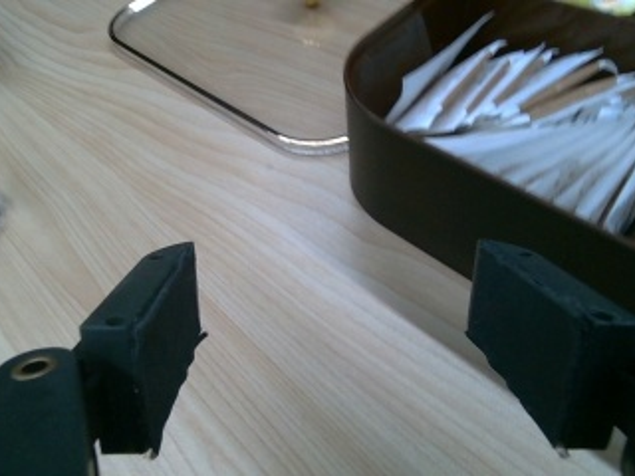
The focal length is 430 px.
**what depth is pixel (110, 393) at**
2.6 inches

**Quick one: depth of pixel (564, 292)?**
3.0 inches

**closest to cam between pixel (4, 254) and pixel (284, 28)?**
pixel (4, 254)

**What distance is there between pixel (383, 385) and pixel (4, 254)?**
8.0 inches

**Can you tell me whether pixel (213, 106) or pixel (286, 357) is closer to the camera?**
pixel (286, 357)

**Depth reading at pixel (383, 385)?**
6.6 inches

